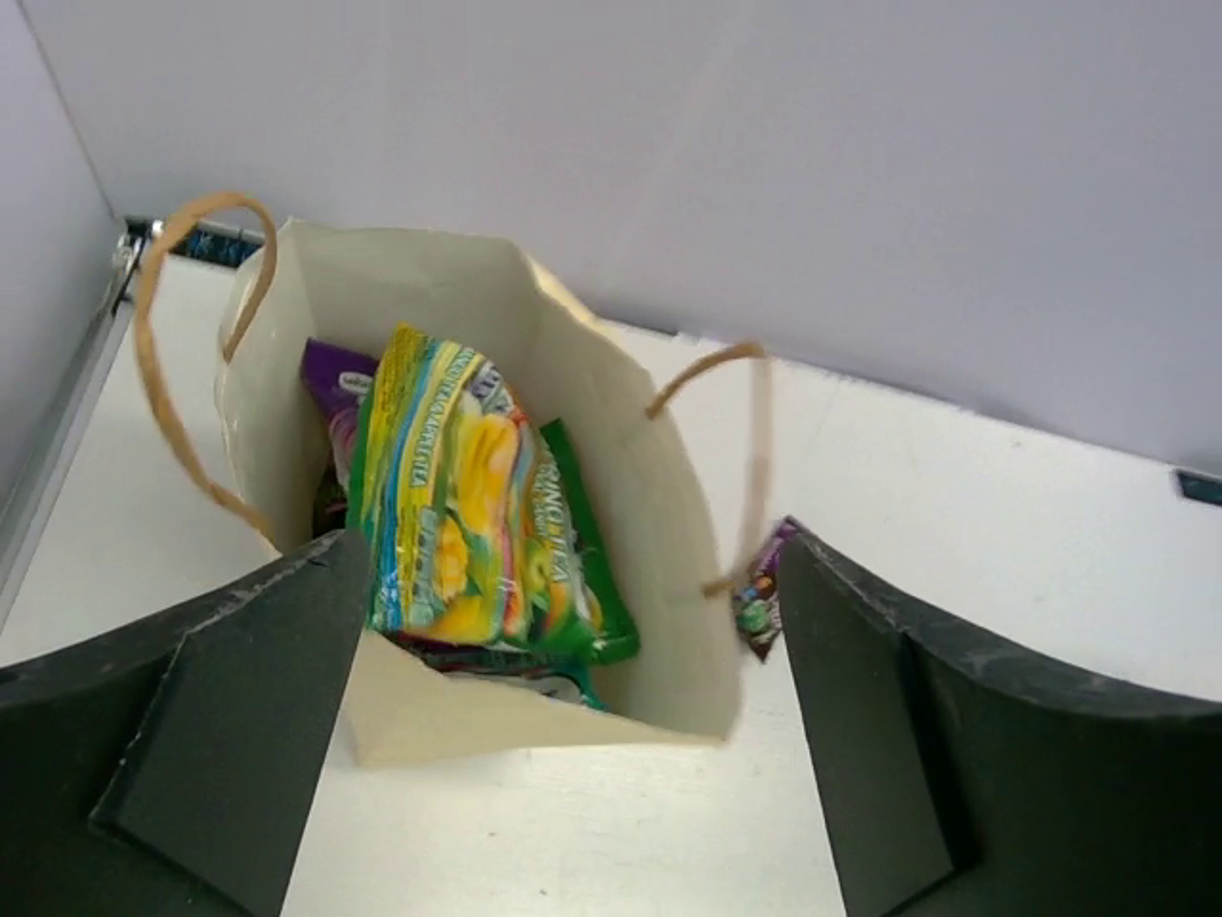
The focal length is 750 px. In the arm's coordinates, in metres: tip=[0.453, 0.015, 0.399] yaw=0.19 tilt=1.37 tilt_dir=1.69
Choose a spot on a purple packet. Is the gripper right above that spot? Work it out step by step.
Purple packet: at (757, 602)
Spot straight below the gripper: (403, 750)
Error right in the picture ~ 0.238 m
Error up in the picture ~ 0.107 m
Picture right, in the arm's axes = (cos(yaw), sin(yaw)) = (cos(0.19), sin(0.19)) = (0.982, 0.189)
Picture up, in the arm's axes = (-sin(yaw), cos(yaw)) = (-0.189, 0.982)
Move = error right * picture right + error up * picture up = 0.238 * (0.982, 0.189) + 0.107 * (-0.189, 0.982) = (0.213, 0.150) m
Goal = tip + move = (0.453, 0.015) + (0.213, 0.150) = (0.666, 0.165) m
Distance to move = sqrt(0.213**2 + 0.150**2) = 0.261 m
Lined up (within 0.02 m)? 0.261 >= 0.02, so no
